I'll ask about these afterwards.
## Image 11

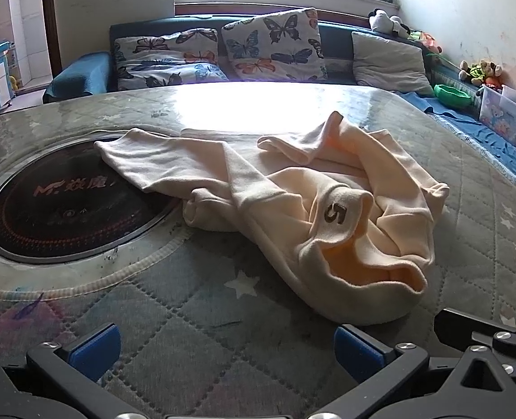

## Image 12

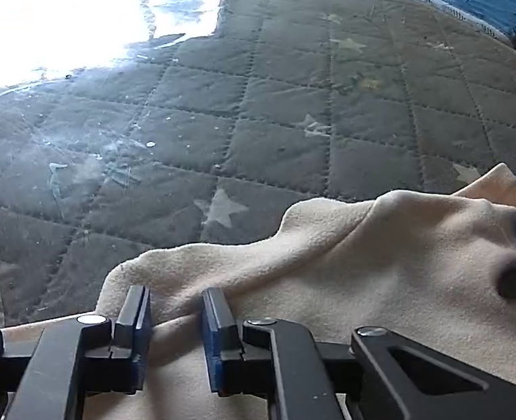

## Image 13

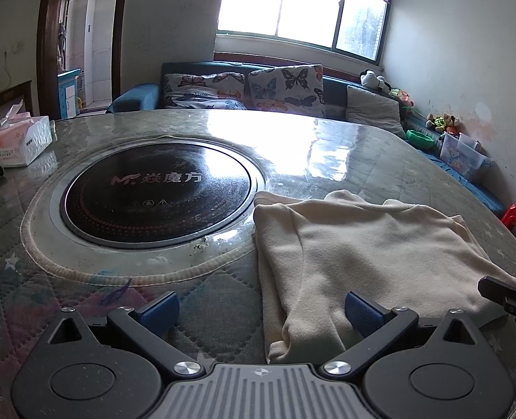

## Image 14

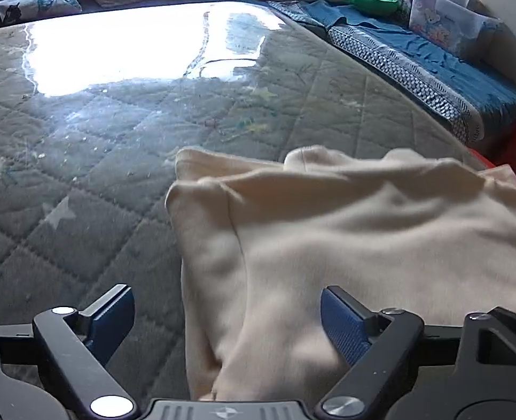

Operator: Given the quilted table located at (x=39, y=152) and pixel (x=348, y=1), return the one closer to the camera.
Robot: The quilted table located at (x=39, y=152).
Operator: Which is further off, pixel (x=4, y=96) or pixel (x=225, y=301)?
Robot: Pixel (x=4, y=96).
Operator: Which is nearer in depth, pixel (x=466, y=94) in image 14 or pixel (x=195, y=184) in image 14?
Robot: Pixel (x=195, y=184) in image 14.
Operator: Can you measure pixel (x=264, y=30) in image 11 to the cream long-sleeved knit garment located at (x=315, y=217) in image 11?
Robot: 1.827 meters.
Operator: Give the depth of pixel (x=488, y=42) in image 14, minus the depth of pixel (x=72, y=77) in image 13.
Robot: -0.576 meters.
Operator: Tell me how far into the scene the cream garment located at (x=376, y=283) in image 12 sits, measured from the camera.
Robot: 0.179 meters.
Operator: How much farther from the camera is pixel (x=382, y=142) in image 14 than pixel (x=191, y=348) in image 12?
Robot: 0.157 meters.
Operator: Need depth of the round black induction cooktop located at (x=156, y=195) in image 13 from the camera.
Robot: 0.253 meters.
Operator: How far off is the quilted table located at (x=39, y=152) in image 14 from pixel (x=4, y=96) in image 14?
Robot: 0.104 meters.
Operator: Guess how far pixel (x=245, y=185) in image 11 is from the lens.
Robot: 0.256 meters.
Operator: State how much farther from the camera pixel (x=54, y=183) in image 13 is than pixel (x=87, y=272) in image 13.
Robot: 0.093 meters.
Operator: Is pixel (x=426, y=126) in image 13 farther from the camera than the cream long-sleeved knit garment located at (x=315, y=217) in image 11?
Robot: Yes.
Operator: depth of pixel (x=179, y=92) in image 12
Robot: 0.293 meters.
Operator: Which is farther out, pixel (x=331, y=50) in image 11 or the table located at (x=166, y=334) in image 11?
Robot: Pixel (x=331, y=50) in image 11.
